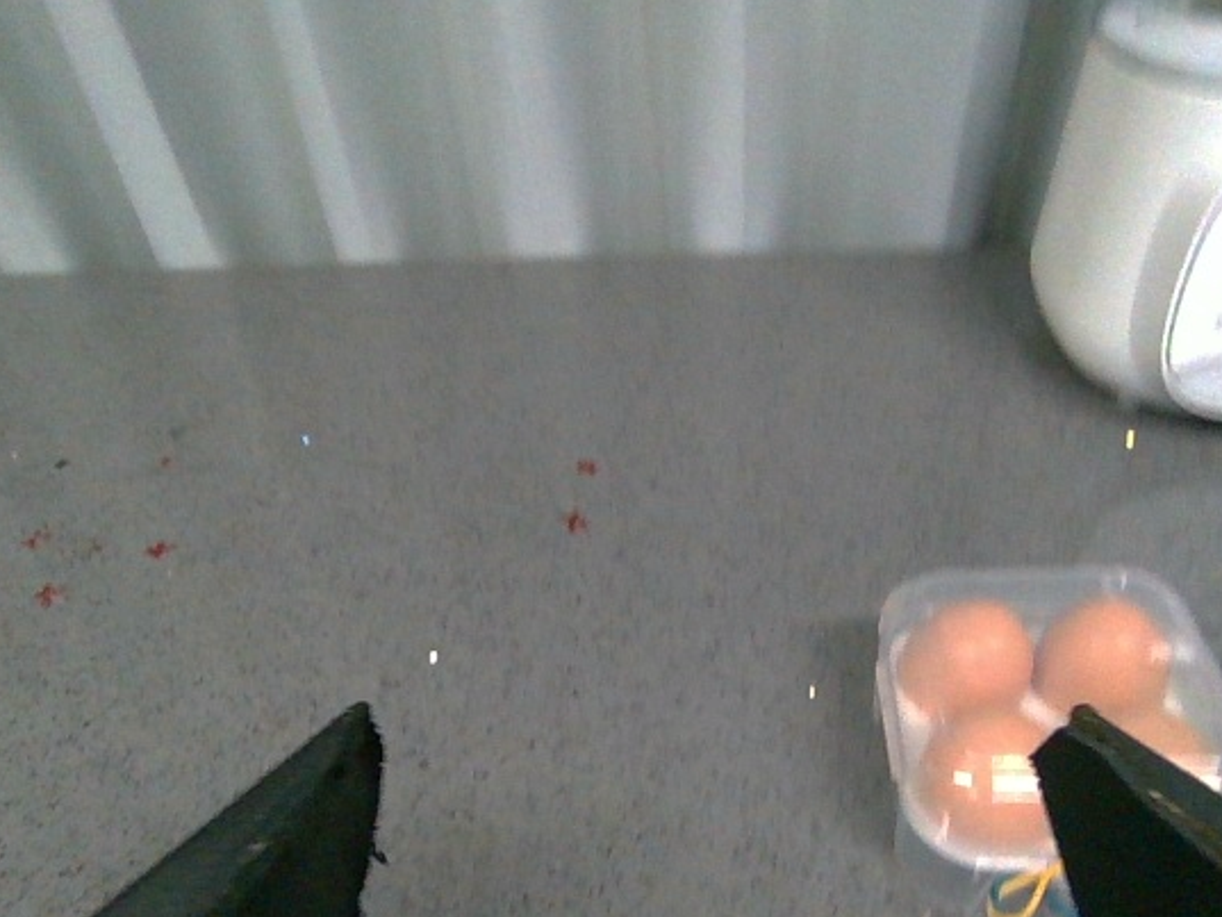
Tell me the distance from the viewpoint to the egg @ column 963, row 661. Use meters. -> I'd estimate 0.285 m.
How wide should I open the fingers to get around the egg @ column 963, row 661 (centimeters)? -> Something like 4.3 cm.
